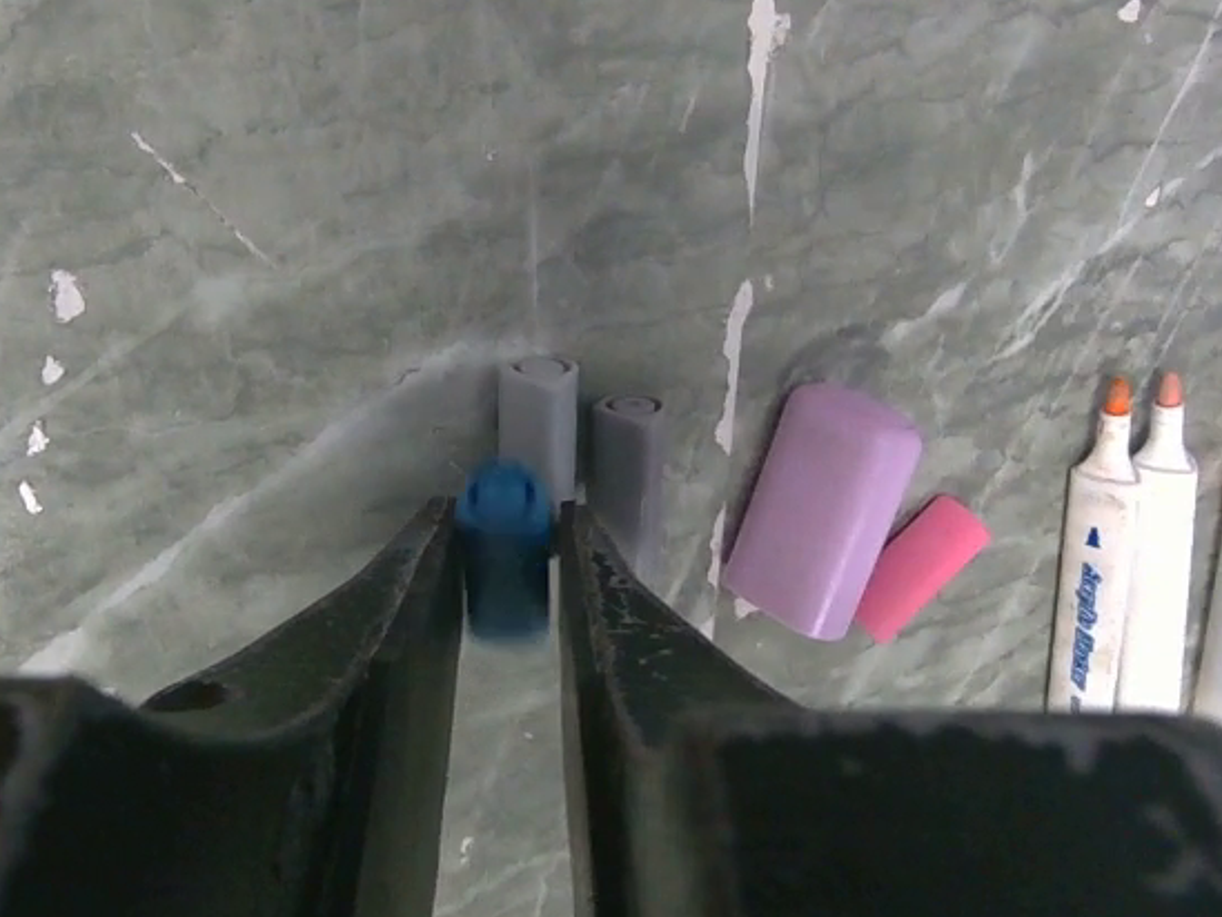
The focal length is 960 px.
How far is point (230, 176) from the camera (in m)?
0.128
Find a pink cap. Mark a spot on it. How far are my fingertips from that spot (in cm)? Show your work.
Where the fingertips would meet: pixel (512, 522), depth ~ 14.9 cm
Pink cap: pixel (938, 541), depth ~ 18.2 cm
Forward = object depth - fingertip depth = 18.2 - 14.9 = 3.3 cm
Right of the fingertips ~ 8.0 cm
Down from the fingertips ~ 0.8 cm
Distance = sqrt(forward**2 + right**2 + down**2) = sqrt(3.3**2 + 8.0**2 + 0.8**2) = 8.7 cm
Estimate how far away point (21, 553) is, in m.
0.139
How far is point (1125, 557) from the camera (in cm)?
19.5
